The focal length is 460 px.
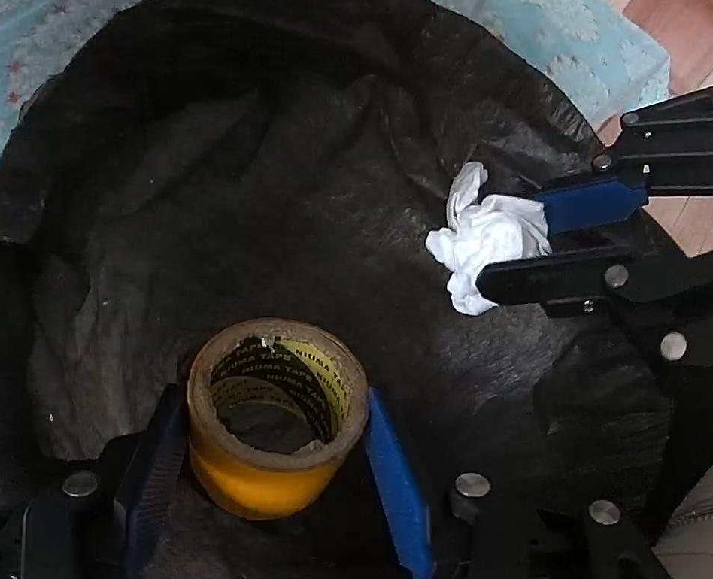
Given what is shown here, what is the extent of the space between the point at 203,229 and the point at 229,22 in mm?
80

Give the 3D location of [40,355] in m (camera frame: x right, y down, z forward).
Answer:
(-0.084, 0.018, 0.102)

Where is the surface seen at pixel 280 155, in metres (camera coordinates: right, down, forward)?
(-0.029, -0.053, 0.175)

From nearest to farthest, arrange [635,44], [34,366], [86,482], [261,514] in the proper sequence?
1. [86,482]
2. [34,366]
3. [261,514]
4. [635,44]

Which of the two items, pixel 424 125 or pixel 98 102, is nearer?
pixel 98 102

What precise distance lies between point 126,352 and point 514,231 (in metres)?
0.141

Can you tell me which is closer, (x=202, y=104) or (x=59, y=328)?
(x=59, y=328)

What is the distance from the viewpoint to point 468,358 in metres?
0.210

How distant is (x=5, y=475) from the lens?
0.072 metres

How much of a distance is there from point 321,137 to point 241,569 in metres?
0.172

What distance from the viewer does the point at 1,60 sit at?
0.245m

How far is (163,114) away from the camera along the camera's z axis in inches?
5.11

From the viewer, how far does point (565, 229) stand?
6.06 inches

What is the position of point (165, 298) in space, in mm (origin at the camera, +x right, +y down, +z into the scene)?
(-74, 4, 169)

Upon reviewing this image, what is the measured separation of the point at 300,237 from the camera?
200 mm

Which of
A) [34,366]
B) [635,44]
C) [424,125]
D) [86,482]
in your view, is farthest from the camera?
[635,44]

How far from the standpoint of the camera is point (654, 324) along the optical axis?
0.320 ft

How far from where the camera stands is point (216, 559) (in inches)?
5.68

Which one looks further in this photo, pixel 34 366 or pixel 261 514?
pixel 261 514

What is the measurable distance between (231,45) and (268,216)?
3.08 inches

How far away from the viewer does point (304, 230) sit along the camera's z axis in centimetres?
20.1

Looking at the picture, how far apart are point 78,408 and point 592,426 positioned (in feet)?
0.608

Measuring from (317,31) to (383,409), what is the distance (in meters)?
0.122
